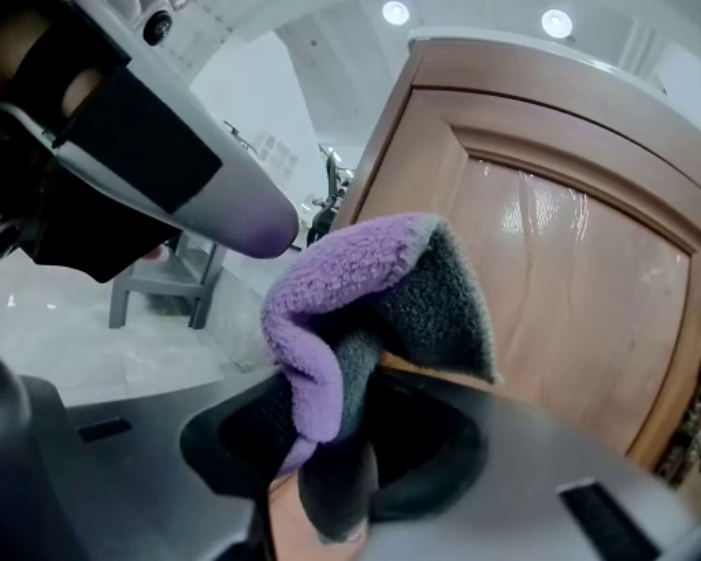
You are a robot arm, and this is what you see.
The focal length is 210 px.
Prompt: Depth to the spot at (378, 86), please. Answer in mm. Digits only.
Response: 3851

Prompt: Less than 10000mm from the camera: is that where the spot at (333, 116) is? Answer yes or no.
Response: Yes.

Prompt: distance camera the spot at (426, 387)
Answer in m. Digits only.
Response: 0.068

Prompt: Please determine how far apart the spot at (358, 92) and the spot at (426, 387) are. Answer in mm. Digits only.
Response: 6405

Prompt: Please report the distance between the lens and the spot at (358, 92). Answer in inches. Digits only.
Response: 163.9

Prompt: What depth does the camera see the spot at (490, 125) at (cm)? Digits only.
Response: 9.2

